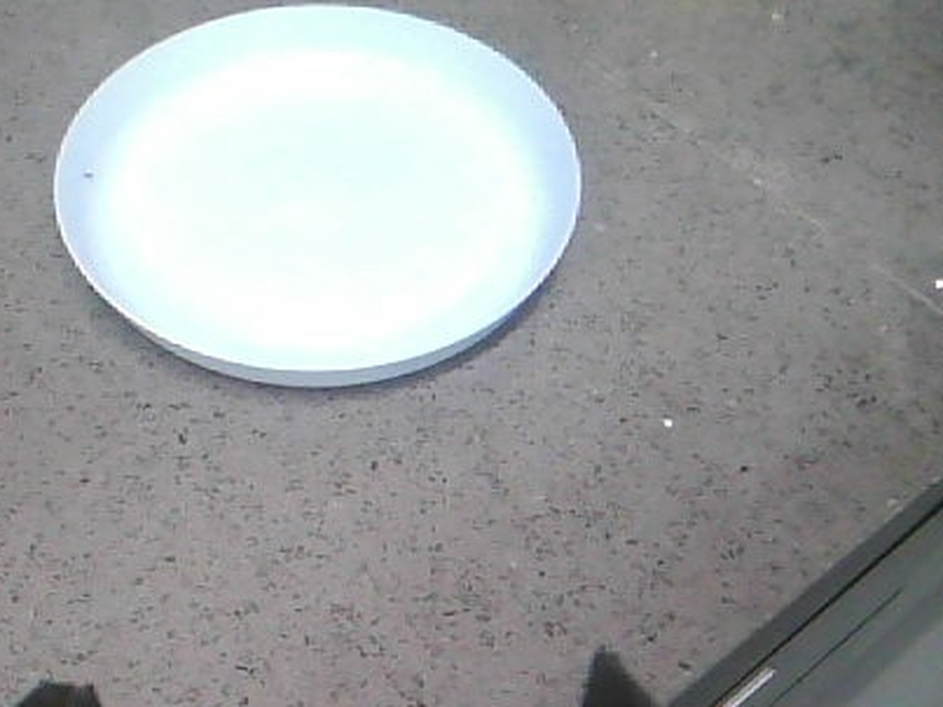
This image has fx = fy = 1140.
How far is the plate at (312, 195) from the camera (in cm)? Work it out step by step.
Physical span ≈ 18.2 cm
Edge pixels: (54, 195), (579, 195)
Span in the image = 579 - 54 = 525 px
Depth = focal length · physical span / span in the image = 1140 · 18.2 / 525 = 39.5 cm
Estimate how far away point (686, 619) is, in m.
0.329
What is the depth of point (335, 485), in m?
0.354
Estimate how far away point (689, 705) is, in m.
0.328
